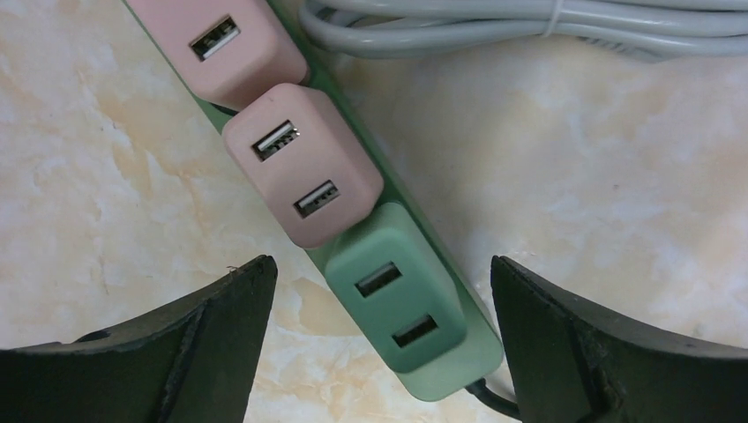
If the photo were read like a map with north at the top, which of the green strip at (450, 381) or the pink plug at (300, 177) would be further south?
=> The green strip
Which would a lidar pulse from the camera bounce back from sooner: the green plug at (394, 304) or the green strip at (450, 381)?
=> The green plug
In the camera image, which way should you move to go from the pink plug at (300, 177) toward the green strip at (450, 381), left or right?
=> Right
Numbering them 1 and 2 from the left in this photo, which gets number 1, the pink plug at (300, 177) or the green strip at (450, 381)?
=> The pink plug
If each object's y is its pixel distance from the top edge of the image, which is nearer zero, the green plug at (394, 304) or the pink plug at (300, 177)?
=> The pink plug
